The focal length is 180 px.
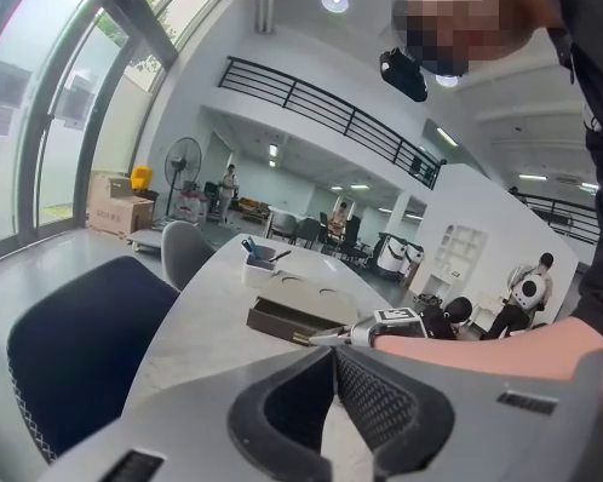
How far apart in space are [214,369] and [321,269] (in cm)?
67.2

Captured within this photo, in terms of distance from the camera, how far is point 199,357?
240 mm

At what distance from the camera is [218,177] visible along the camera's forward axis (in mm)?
6300

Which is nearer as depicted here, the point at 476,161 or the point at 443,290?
the point at 443,290

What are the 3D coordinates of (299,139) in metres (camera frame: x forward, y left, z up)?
(3.759, 0.085, 2.201)

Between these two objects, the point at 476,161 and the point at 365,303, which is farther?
the point at 476,161

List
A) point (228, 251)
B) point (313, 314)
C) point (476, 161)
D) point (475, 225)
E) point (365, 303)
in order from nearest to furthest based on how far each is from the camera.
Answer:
1. point (313, 314)
2. point (365, 303)
3. point (228, 251)
4. point (475, 225)
5. point (476, 161)

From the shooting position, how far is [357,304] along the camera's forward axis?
0.603 meters

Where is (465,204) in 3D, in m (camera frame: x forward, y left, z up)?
(3.258, -3.804, 0.953)

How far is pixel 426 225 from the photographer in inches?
164.93

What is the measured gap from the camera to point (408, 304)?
2835mm

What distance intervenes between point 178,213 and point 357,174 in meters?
4.607

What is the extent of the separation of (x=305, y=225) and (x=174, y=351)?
3.167 metres

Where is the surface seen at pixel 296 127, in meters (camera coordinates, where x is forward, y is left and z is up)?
(3.603, 0.171, 2.402)

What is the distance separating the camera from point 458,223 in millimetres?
3350

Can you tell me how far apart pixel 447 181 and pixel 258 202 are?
6.182m

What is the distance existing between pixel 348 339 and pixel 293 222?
10.184 feet

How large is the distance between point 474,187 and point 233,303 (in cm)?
514.8

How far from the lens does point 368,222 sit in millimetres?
7002

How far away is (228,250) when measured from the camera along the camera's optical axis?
741mm

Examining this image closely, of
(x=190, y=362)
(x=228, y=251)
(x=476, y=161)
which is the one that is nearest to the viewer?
(x=190, y=362)

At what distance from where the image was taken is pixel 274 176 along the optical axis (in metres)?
6.752
